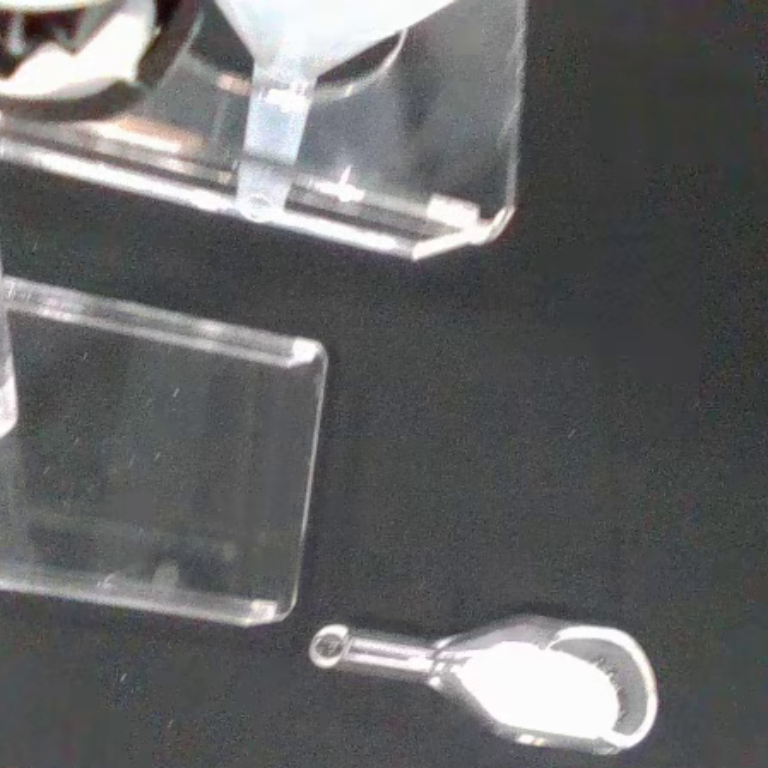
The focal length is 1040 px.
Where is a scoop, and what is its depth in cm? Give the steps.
Pixel: (543, 679)
Endpoints: (308, 652), (657, 696)
Span in pixels = √((657 - 308)² + (696 - 652)²) = 352 px
Actual span ≈ 11.0 cm
Depth = focal length × actual span / span in pixels = 1040 × 11.0 / 352 = 32.5 cm
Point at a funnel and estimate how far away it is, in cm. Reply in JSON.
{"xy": [272, 70], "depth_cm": 15.6}
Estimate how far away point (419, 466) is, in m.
0.35
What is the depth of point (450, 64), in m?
0.17
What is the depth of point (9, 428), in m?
0.32
